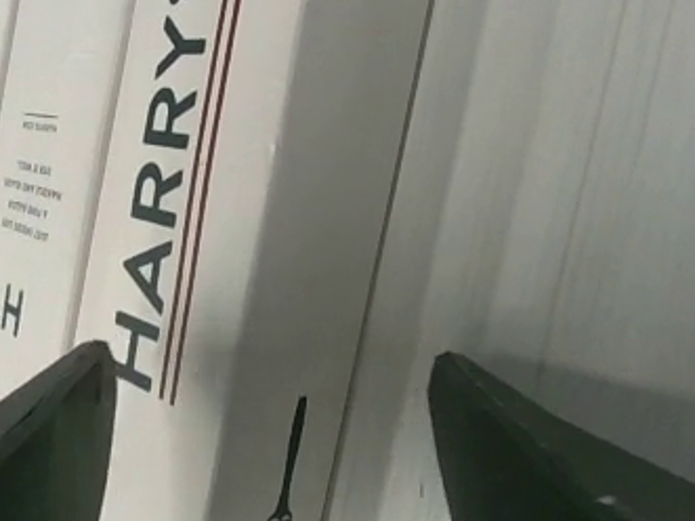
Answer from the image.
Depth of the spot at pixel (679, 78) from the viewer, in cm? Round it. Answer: Roughly 13 centimetres
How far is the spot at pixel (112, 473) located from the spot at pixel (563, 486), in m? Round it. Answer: Roughly 0.11 metres
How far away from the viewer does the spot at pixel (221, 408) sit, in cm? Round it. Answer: Roughly 15 centimetres
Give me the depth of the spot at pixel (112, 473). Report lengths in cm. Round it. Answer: Roughly 17 centimetres
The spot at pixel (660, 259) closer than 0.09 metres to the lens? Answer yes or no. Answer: No
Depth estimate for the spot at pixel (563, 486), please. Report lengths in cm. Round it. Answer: Roughly 9 centimetres
